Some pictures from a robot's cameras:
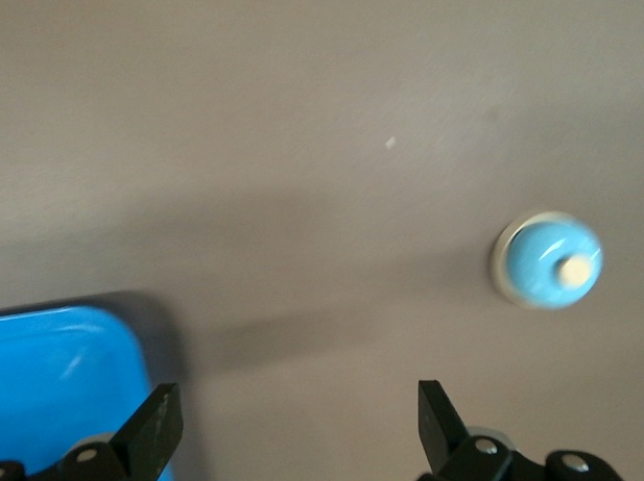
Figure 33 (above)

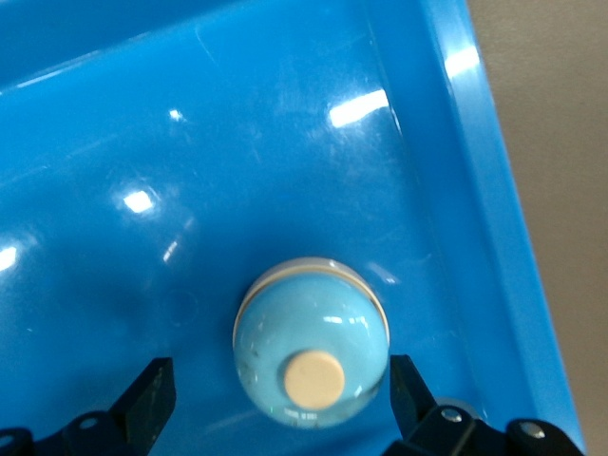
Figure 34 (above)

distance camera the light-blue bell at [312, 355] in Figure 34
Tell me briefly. The depth is 4.9 inches.
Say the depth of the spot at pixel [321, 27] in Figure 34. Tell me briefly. 5.7 inches from the camera.
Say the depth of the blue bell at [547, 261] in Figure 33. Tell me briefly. Somewhere near 9.7 inches.
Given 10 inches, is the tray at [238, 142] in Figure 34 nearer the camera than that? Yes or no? yes
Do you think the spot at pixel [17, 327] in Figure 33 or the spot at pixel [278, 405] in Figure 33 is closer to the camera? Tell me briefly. The spot at pixel [17, 327] in Figure 33 is closer.
